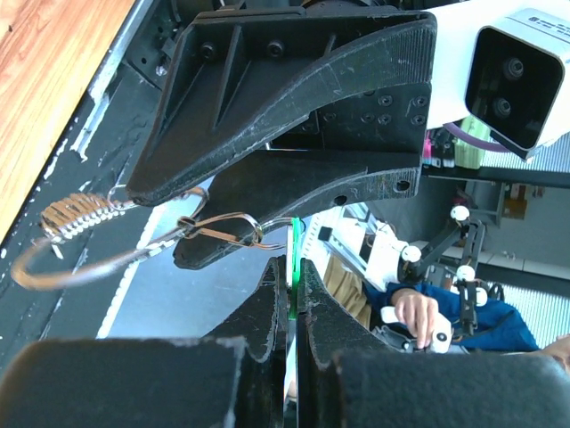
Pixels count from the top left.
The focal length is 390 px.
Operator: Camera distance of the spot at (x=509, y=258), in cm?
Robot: The camera is 398.5 cm from the spot at (x=509, y=258).
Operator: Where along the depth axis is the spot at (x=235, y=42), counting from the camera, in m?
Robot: I'd say 0.149 m.
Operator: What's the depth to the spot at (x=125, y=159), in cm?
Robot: I'd estimate 39.6 cm.
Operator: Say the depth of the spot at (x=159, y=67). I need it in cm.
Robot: 40.7 cm.
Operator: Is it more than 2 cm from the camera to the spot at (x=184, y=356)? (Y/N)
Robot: Y
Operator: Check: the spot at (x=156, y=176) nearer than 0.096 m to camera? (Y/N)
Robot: N
